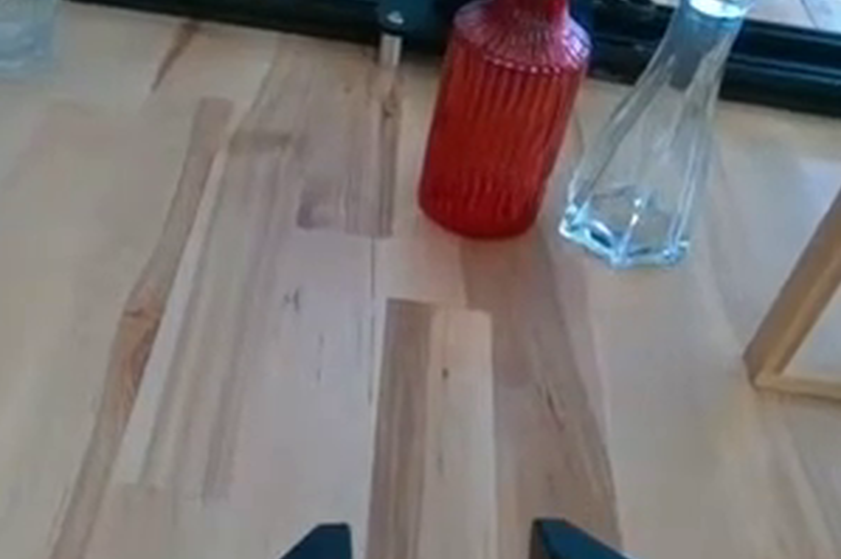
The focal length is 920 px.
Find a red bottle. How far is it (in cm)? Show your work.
Position in the image: (518, 49)
Opposite edges: (447, 60), (571, 94)
Size in pixels = √((571 − 447)² + (94 − 60)²) = 129 px
Real size ≈ 5.4 cm
Distance from the camera = focal length × real size ÷ size in pixels = 920 × 5.4 ÷ 129 = 38.5 cm
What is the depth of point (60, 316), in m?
0.356
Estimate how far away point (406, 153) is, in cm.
46.5
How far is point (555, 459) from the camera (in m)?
0.338
